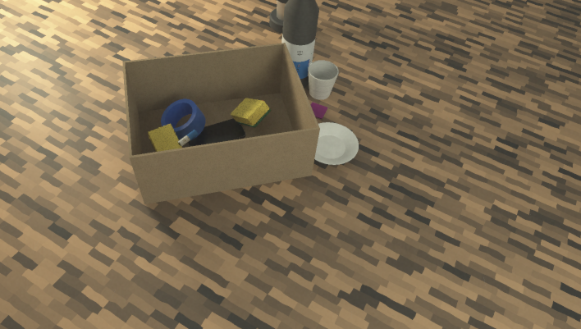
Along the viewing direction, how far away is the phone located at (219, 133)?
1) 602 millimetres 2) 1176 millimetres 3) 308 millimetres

2)

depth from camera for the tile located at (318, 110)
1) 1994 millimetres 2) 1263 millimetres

2)

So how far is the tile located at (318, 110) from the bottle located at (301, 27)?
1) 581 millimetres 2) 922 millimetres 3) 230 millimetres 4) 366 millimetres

3)

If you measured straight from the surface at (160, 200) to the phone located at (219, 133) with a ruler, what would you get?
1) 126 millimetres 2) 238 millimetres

2)

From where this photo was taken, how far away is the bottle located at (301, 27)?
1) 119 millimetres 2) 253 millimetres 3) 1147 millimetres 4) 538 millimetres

3)

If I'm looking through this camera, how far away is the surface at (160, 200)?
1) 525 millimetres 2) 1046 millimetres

2)

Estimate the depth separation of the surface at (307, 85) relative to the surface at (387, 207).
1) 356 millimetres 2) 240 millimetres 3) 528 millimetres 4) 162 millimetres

2)

